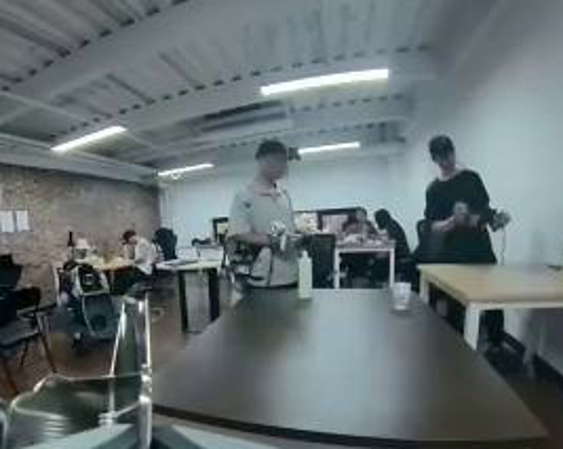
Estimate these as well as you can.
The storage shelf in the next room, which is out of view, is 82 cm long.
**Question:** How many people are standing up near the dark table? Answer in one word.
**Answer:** Two

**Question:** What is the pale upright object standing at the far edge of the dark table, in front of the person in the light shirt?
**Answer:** A pale bottle

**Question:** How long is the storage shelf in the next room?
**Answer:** 82 cm

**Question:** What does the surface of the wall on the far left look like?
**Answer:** It has a rough, brownish brick pattern.

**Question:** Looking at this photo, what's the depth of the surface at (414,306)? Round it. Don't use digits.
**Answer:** One hundred twenty-five centimetres.

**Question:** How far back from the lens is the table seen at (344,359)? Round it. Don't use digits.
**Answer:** Eighty centimetres.

